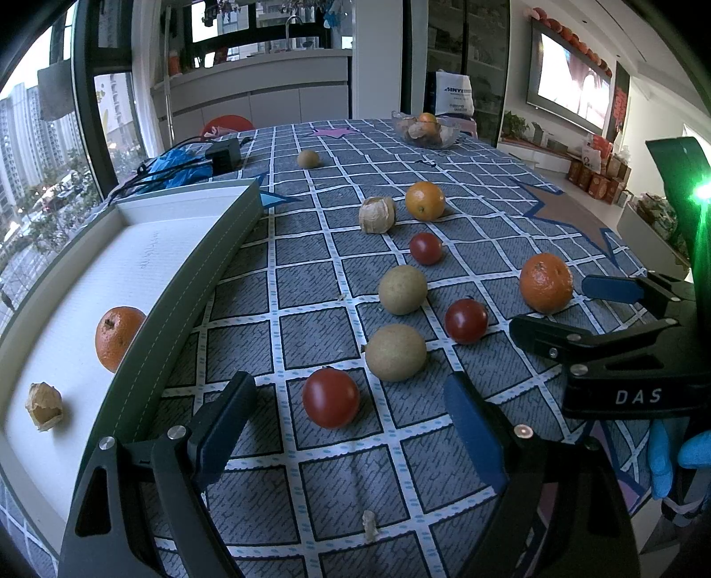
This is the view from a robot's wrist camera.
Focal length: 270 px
Say the depth of the surface at <309, 499>.
Answer:
8.4 cm.
Which sits further from the lens, the surface at <482, 280> or the surface at <554, 411>?
Answer:
The surface at <482, 280>.
nearer the camera? the surface at <341, 164> or the surface at <568, 274>
Answer:
The surface at <568, 274>.
